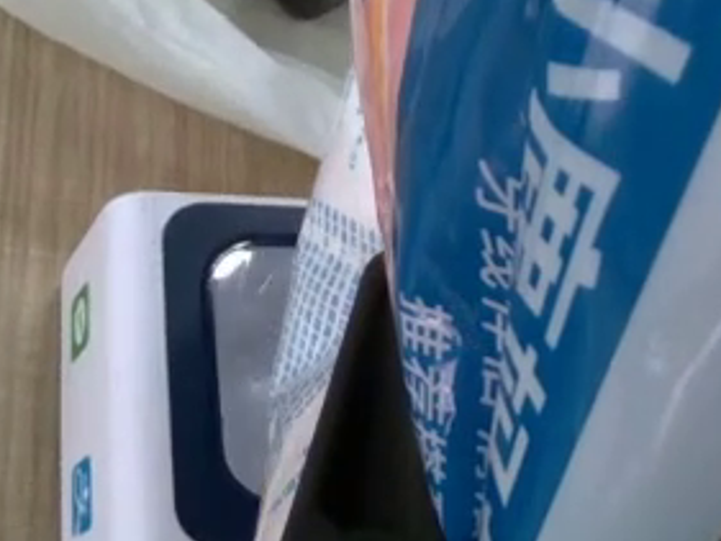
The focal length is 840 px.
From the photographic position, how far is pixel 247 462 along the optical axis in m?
0.187

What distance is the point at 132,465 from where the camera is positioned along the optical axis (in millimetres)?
180

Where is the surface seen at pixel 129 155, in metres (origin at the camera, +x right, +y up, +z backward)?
(-0.074, 0.037, -0.275)

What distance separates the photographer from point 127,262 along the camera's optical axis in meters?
0.201

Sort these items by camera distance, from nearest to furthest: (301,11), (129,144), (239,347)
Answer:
(239,347) → (129,144) → (301,11)

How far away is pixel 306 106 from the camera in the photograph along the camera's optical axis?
234 millimetres

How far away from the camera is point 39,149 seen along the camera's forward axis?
0.854 ft

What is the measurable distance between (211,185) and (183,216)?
3.09 inches

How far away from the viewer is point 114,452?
7.24 inches

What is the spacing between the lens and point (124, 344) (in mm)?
192

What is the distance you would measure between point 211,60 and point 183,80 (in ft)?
0.050

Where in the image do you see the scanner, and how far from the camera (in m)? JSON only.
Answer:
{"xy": [168, 419], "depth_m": 0.185}

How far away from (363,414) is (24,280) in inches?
7.18

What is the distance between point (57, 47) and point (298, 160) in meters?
0.087

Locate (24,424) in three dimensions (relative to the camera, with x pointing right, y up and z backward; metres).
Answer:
(-0.090, -0.041, -0.224)

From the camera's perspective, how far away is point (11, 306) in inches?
9.30

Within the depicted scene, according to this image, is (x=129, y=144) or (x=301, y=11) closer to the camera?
(x=129, y=144)

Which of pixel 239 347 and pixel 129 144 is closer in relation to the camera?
pixel 239 347
